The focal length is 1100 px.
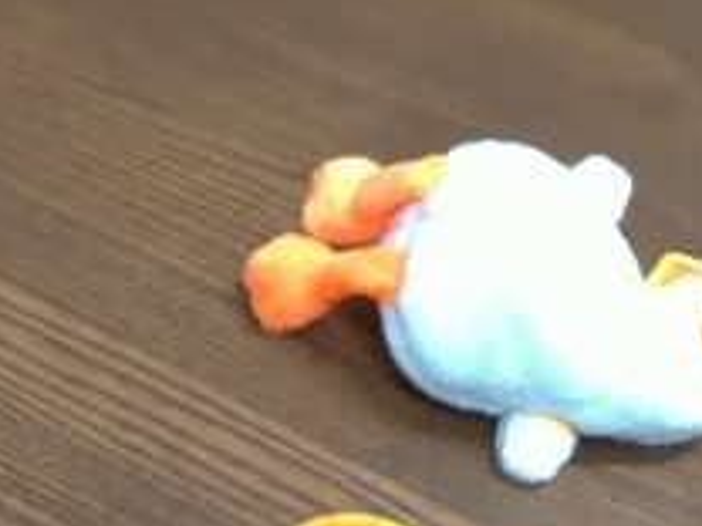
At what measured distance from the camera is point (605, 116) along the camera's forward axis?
52.6 cm

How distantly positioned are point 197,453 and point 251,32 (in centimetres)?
25.3

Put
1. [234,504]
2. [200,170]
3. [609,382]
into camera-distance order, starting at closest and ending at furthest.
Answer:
[234,504], [609,382], [200,170]

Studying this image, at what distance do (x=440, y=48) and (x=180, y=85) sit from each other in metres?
0.145

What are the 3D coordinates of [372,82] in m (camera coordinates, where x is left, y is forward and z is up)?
(-0.010, 0.493, 0.079)

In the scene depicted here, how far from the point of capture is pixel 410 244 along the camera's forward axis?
0.318 metres

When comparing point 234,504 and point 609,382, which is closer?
point 234,504

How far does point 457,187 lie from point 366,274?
37 mm

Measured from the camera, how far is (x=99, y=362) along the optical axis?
32.1 centimetres

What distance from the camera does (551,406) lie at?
1.053ft

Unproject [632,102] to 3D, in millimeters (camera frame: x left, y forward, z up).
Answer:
(-138, 543, 78)

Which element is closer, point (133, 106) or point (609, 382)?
point (609, 382)

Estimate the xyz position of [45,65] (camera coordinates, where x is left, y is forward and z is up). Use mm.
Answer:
(120, 437, 78)

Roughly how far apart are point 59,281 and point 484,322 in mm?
133

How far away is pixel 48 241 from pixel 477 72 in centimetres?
24.6

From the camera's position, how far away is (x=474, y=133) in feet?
1.574

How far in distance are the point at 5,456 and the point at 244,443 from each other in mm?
66

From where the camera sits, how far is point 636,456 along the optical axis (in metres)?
0.346

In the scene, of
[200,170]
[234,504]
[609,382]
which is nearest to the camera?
[234,504]

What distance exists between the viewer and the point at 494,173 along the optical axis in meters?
0.323

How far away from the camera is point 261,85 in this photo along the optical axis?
1.526 ft

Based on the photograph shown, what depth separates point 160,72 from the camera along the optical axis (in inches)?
17.88

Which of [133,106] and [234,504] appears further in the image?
[133,106]
